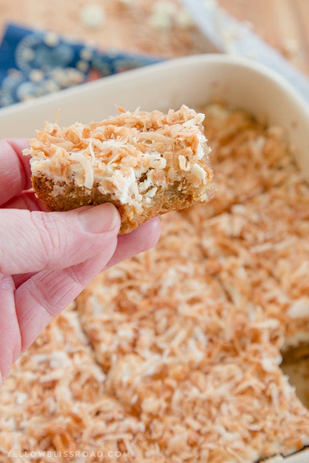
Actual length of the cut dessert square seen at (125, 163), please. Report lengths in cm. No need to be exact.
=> 6 cm
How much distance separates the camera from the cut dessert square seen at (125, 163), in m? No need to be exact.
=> 0.22 m
